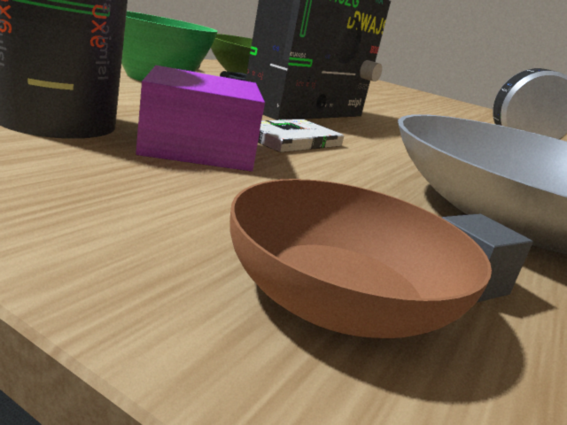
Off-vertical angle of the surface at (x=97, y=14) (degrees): 2
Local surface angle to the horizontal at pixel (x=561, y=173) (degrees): 43
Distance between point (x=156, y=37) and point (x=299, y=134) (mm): 180
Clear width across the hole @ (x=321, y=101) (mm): 15
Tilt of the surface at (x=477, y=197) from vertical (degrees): 41
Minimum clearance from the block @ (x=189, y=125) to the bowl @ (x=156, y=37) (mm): 137
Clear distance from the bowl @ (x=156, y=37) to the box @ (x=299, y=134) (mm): 134
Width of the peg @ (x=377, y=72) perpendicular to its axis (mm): 18
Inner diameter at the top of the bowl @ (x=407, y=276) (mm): 86
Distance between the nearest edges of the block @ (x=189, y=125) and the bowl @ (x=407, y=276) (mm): 81
